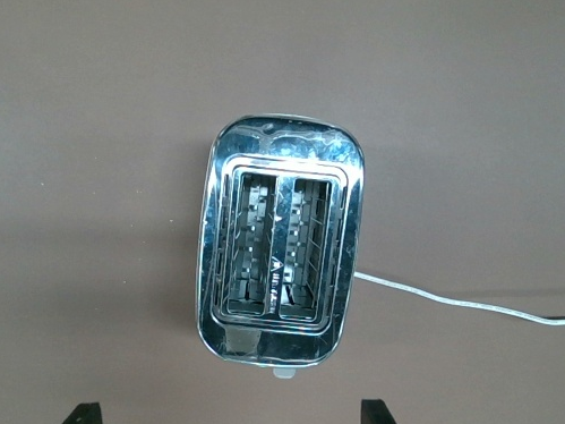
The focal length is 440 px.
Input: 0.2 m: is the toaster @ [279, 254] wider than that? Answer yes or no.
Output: no
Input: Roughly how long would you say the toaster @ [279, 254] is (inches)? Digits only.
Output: 9.7
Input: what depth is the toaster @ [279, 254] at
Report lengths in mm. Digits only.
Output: 429
